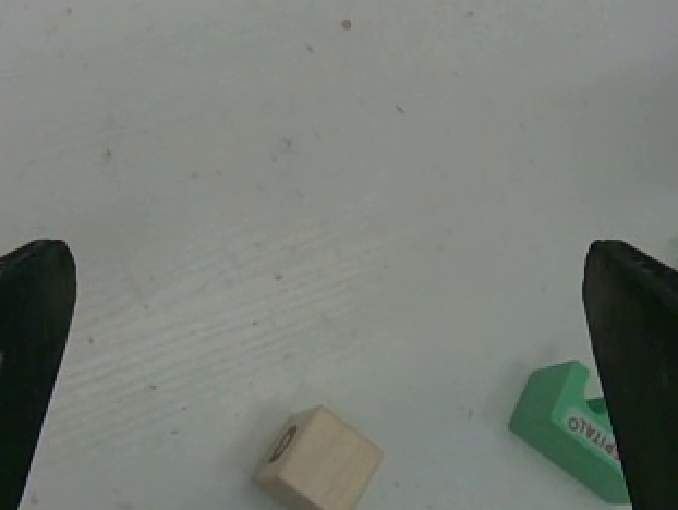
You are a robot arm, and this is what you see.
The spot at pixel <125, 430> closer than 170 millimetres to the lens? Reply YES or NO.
NO
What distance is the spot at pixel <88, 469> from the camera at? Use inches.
12.0 inches
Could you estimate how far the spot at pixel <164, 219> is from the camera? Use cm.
33.6 centimetres
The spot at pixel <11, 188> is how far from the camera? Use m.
0.319 metres
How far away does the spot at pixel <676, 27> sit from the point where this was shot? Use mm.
475 millimetres
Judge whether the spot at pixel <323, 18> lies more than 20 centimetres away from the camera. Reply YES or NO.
YES
